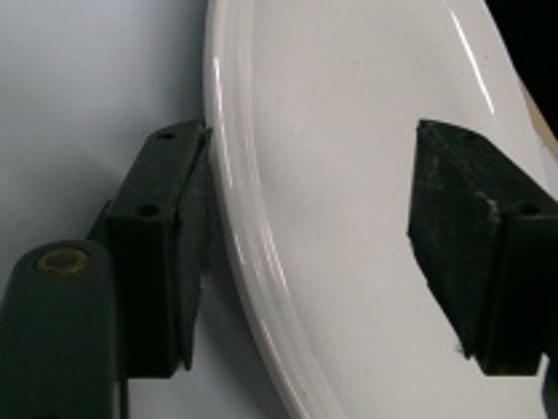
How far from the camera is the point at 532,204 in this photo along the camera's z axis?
75 mm

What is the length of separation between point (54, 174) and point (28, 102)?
13 millimetres

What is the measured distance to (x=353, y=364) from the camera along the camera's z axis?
142 mm

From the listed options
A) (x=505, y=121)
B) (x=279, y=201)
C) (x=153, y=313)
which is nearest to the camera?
(x=153, y=313)

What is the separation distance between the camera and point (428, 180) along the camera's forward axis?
0.314 feet

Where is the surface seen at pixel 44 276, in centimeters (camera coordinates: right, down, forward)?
(-2.7, 0.7, 6.6)

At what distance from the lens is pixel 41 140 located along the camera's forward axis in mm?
94

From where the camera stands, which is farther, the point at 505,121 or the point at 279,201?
the point at 505,121

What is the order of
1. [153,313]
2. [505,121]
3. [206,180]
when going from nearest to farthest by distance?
[153,313]
[206,180]
[505,121]

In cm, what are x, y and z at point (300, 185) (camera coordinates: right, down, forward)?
(0.5, -0.6, 13.9)

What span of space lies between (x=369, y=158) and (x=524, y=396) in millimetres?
111

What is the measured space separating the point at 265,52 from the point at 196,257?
67 millimetres

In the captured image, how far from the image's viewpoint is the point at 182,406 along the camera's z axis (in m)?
0.107

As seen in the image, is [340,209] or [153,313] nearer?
[153,313]

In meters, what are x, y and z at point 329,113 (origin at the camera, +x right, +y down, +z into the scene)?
(0.014, -0.026, 0.154)

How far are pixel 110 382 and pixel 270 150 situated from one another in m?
0.086

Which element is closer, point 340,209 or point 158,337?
point 158,337

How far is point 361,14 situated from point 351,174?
2.11 inches

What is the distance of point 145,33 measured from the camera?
11.6cm

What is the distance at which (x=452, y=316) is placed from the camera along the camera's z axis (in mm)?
88

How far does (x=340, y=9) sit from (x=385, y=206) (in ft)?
0.193

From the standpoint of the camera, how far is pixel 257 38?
13.1cm

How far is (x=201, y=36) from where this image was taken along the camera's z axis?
0.130 meters
